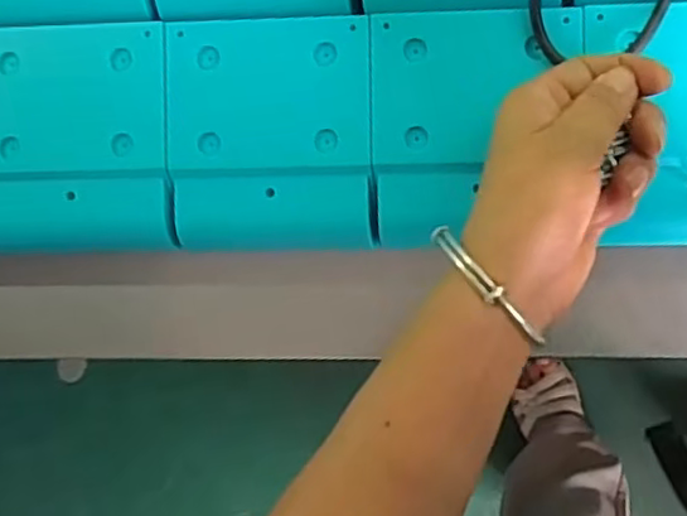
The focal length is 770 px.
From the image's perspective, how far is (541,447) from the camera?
1043 mm

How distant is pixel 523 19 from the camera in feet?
1.157

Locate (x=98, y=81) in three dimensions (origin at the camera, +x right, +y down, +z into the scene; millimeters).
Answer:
(-120, -88, 397)

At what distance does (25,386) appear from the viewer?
1.278 metres

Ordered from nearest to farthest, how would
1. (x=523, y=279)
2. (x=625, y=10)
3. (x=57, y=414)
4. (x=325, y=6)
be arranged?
(x=523, y=279), (x=625, y=10), (x=325, y=6), (x=57, y=414)

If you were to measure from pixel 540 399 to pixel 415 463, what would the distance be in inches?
34.44

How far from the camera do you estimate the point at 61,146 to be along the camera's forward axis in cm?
40.6

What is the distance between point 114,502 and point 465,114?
1105 millimetres

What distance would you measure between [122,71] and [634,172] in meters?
0.252

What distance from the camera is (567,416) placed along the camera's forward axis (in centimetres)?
108.3

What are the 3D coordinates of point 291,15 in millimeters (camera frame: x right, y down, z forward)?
(-25, -121, 383)

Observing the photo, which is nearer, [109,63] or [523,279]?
[523,279]

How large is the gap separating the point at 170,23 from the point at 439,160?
15.1 cm

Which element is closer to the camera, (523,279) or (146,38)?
(523,279)

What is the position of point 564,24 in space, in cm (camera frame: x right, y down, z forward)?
(10.5, -11.1, 35.0)

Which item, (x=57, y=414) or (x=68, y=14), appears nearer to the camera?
(x=68, y=14)

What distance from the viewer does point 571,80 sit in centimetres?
31.7

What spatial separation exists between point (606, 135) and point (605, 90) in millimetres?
22

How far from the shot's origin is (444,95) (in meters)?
0.364

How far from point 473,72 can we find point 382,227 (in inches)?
3.44

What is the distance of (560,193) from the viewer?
0.955 ft

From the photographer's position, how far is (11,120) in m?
0.412

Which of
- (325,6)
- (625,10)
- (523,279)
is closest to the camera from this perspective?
(523,279)
